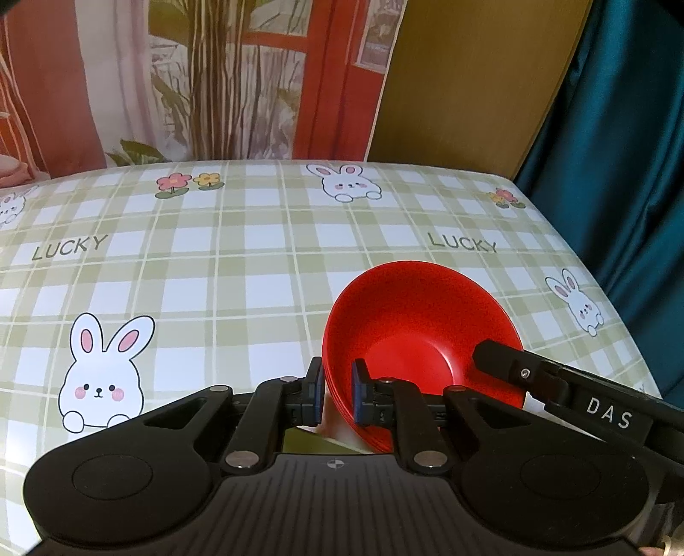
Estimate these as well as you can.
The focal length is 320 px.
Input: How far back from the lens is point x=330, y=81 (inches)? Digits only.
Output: 13.1
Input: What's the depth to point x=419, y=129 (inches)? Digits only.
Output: 16.6
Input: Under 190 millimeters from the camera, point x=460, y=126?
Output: No.
